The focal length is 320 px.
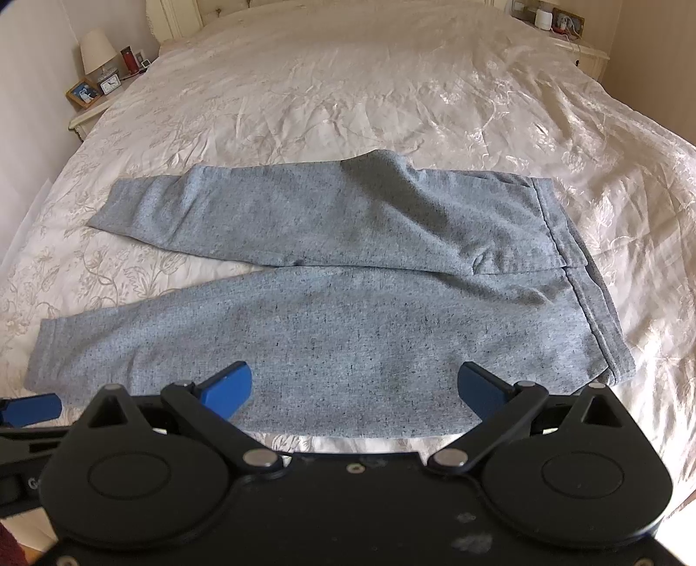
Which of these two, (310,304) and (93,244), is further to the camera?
(93,244)

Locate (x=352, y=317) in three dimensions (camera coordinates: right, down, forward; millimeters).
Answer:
(-6, 26, 415)

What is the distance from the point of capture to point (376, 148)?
1.848ft

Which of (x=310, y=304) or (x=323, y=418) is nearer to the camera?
(x=323, y=418)

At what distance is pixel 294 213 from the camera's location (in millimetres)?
499

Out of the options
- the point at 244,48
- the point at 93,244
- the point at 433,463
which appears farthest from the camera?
the point at 244,48

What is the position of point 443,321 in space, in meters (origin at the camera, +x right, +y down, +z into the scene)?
(0.107, 0.032, 0.399)

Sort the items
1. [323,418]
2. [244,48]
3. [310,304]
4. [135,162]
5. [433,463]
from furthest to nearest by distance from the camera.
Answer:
[244,48], [135,162], [310,304], [323,418], [433,463]

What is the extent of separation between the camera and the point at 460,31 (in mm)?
901

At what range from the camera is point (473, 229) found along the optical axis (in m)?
0.44

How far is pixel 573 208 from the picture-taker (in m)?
0.47

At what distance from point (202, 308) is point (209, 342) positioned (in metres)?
0.06

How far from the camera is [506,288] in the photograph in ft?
1.36

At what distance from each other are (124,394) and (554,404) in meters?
0.12

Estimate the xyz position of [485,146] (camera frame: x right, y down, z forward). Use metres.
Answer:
(0.253, -0.296, 0.559)

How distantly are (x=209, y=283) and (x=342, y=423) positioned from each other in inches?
10.91

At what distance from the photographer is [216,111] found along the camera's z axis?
2.269ft

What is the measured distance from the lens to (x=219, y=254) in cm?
46.5

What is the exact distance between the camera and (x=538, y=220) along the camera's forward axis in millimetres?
460

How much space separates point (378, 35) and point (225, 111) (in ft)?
2.08

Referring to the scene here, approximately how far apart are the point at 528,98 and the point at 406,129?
0.40 metres

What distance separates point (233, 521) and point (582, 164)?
75.0 centimetres

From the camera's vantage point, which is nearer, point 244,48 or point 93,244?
point 93,244
